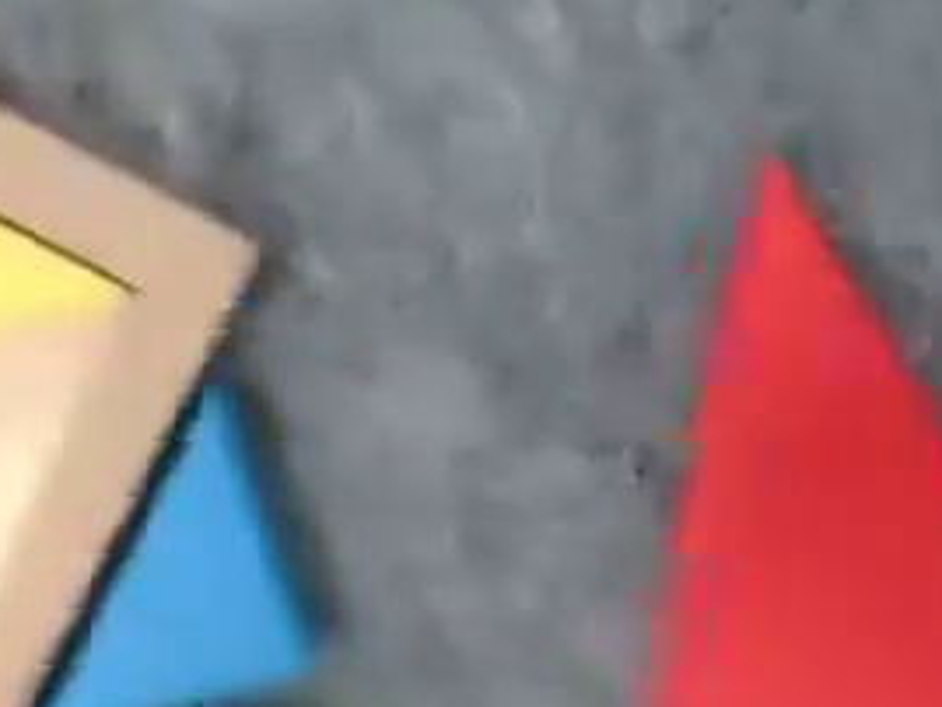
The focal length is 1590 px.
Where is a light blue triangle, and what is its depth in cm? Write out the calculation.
Pixel: (197, 617)
Opposite edges: (119, 564), (308, 664)
Size in pixels = √((308 − 119)² + (664 − 564)²) = 214 px
True size ≈ 2.4 cm
Depth = focal length × true size / size in pixels = 1590 × 2.4 / 214 = 17.8 cm
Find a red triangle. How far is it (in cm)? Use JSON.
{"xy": [859, 617], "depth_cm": 18.7}
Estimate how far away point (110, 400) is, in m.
0.17
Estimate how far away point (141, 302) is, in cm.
17.2
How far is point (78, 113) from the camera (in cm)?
17.6
